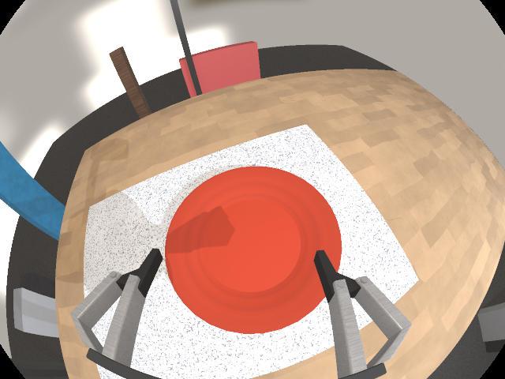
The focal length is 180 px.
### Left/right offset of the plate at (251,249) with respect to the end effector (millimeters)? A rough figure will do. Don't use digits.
Right by ten millimetres.

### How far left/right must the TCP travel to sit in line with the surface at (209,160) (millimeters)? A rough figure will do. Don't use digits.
Left by fifty-two millimetres.

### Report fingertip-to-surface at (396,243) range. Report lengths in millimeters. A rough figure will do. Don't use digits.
One hundred ninety-two millimetres.

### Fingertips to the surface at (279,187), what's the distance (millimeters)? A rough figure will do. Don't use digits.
One hundred twenty-three millimetres.

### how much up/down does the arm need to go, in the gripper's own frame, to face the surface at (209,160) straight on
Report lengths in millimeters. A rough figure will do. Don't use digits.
Up by eight millimetres.

